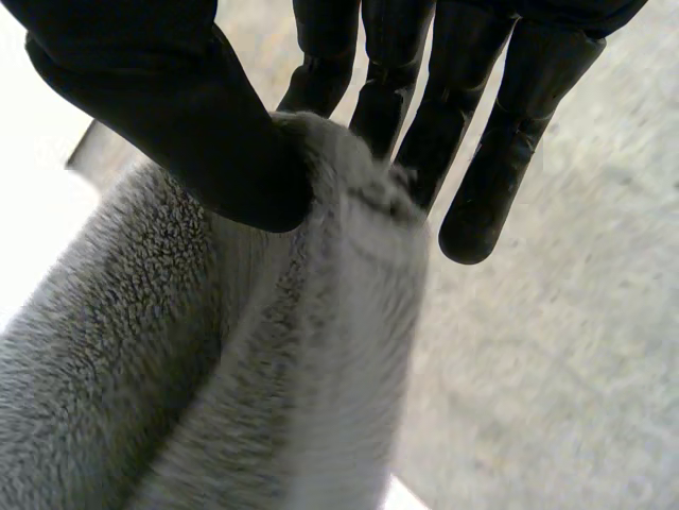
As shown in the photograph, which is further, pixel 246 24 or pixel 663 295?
pixel 246 24

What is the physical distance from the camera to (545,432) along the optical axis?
1.976 ft

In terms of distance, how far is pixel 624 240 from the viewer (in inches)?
23.15

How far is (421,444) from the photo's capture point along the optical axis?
65.3cm

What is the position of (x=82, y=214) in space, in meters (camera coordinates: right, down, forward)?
(-0.450, -0.066, 0.736)

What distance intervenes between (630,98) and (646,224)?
0.605 ft

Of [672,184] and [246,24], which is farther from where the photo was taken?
[246,24]

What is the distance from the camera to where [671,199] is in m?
0.574

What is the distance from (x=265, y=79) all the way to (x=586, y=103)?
0.538 m

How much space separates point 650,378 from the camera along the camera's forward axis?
0.568m

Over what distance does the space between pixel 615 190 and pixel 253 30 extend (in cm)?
68.2

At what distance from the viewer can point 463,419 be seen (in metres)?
0.637

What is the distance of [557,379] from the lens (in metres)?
0.602

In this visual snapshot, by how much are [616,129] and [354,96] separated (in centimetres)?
40.5

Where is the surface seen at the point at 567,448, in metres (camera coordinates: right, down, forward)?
(0.331, 0.283, 0.593)

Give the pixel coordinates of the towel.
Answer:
(213,394)

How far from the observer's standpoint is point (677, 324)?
563 mm
